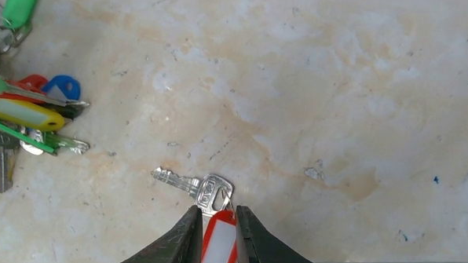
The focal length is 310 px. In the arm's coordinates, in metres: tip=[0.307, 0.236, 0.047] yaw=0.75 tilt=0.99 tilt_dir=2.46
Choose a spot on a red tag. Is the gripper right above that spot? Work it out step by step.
Red tag: at (218, 242)
Spot straight below the gripper: (233, 210)
Error right in the picture: about -0.009 m
Error up in the picture: about -0.019 m
Picture right, in the arm's axes = (cos(yaw), sin(yaw)) = (cos(0.75), sin(0.75)) = (0.732, 0.682)
Picture up, in the arm's axes = (-sin(yaw), cos(yaw)) = (-0.682, 0.732)
Move = error right * picture right + error up * picture up = -0.009 * (0.732, 0.682) + (-0.019) * (-0.682, 0.732) = (0.006, -0.020) m
Target = tip + move = (0.307, 0.236) + (0.006, -0.020) = (0.313, 0.216) m
Distance to move = sqrt(0.006^2 + (-0.020)^2) = 0.021 m
Lined up (within 0.02 m)? 0.021 >= 0.02, so no
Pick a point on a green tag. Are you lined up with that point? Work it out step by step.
Green tag: at (16, 11)
Spot straight below the gripper: (233, 210)
Error right in the picture: about -0.159 m
Error up in the picture: about 0.141 m
Picture right, in the arm's axes = (cos(yaw), sin(yaw)) = (cos(0.75), sin(0.75)) = (0.732, 0.682)
Picture up, in the arm's axes = (-sin(yaw), cos(yaw)) = (-0.682, 0.732)
Move = error right * picture right + error up * picture up = -0.159 * (0.732, 0.682) + 0.141 * (-0.682, 0.732) = (-0.213, -0.005) m
Target = tip + move = (0.307, 0.236) + (-0.213, -0.005) = (0.094, 0.231) m
Distance to move = sqrt((-0.213)^2 + (-0.005)^2) = 0.213 m
Lined up (within 0.02 m)? 0.213 >= 0.02, so no
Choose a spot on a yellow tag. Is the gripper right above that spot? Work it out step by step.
Yellow tag: at (25, 113)
Spot straight below the gripper: (233, 210)
Error right in the picture: about -0.117 m
Error up in the picture: about 0.055 m
Picture right, in the arm's axes = (cos(yaw), sin(yaw)) = (cos(0.75), sin(0.75)) = (0.732, 0.682)
Picture up, in the arm's axes = (-sin(yaw), cos(yaw)) = (-0.682, 0.732)
Move = error right * picture right + error up * picture up = -0.117 * (0.732, 0.682) + 0.055 * (-0.682, 0.732) = (-0.123, -0.040) m
Target = tip + move = (0.307, 0.236) + (-0.123, -0.040) = (0.184, 0.196) m
Distance to move = sqrt((-0.123)^2 + (-0.040)^2) = 0.129 m
Lined up (within 0.02 m)? 0.129 >= 0.02, so no
